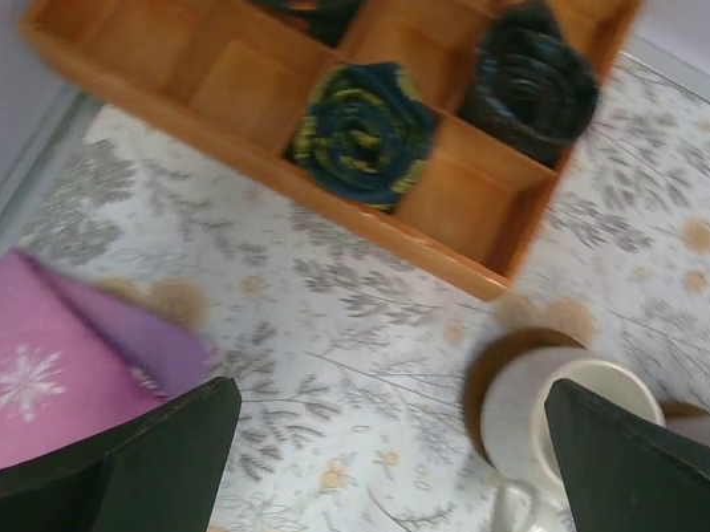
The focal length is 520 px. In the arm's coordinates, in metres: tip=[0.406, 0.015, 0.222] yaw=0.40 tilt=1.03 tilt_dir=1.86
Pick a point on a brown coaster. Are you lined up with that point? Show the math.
Brown coaster: at (543, 337)
Where the gripper would land, going straight down: (344, 397)
Error right in the image ≈ 0.140 m
Error up in the image ≈ 0.042 m
Image right, in the arm's axes = (cos(yaw), sin(yaw)) = (cos(0.40), sin(0.40)) = (0.921, 0.389)
Image up, in the arm's axes = (-sin(yaw), cos(yaw)) = (-0.389, 0.921)
Move = error right · image right + error up · image up = 0.140 · (0.921, 0.389) + 0.042 · (-0.389, 0.921) = (0.113, 0.093) m
Goal = tip + move = (0.406, 0.015) + (0.113, 0.093) = (0.519, 0.108) m
Distance to move = √(0.113² + 0.093²) = 0.146 m
Lined up (within 0.02 m)? 0.146 ≥ 0.02, so no
